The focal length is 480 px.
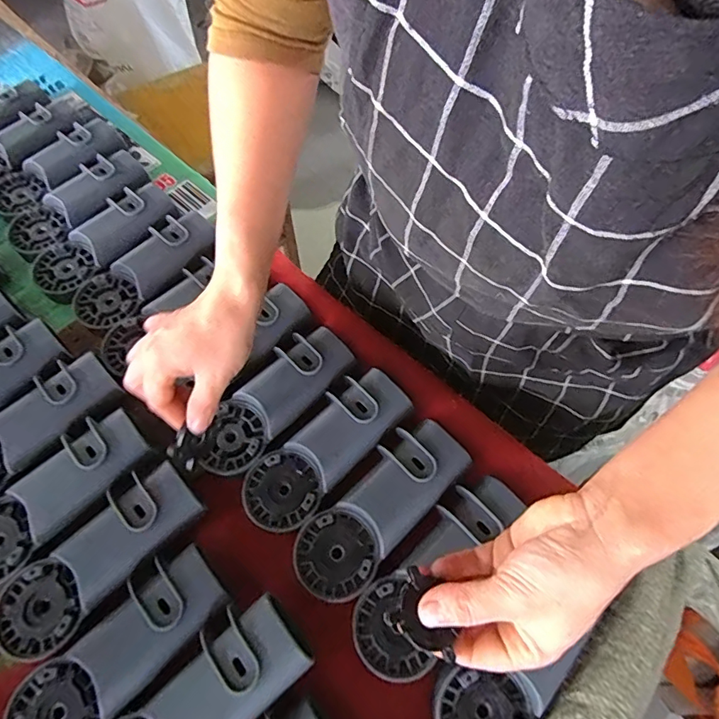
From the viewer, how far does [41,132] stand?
1.845 feet

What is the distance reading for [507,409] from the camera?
51.0cm

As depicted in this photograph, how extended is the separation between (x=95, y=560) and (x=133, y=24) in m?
1.567

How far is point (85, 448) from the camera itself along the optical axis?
1.301 feet

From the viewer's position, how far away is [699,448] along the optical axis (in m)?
0.265

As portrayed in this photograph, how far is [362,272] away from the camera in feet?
1.672

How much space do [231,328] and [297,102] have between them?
166 mm

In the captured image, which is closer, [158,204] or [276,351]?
[276,351]

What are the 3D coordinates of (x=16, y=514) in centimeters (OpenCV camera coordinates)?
(-27.4, 12.2, 38.8)

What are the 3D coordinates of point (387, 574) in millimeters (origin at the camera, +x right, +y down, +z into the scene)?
(22, 165, 378)

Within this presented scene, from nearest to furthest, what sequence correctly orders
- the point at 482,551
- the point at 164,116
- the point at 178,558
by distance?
1. the point at 482,551
2. the point at 178,558
3. the point at 164,116

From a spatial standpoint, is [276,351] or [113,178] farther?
[113,178]

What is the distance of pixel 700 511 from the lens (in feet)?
0.829

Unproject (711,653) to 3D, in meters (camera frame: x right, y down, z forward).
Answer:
(0.353, 0.293, 0.498)

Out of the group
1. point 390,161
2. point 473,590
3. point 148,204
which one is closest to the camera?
point 390,161

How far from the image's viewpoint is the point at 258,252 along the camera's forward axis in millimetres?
333

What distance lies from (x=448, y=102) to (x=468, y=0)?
34 millimetres

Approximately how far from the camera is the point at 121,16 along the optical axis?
1299 mm

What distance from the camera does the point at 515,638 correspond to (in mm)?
275

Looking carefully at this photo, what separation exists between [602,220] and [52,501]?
42.7 centimetres

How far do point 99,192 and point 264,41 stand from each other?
1.055 ft

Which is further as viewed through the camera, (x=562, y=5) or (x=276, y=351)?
(x=276, y=351)

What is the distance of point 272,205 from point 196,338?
0.108 meters
